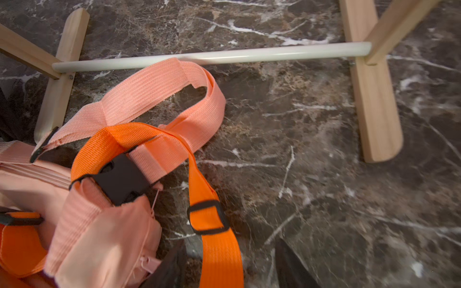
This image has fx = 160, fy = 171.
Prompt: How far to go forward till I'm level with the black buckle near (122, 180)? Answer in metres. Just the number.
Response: 0.063

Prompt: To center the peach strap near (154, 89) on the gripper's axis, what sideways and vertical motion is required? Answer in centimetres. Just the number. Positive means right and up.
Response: (-9.9, 5.5)

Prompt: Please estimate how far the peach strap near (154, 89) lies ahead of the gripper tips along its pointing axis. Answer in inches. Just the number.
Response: 5.8

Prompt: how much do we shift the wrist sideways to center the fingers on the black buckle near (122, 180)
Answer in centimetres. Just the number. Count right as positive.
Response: -10.9

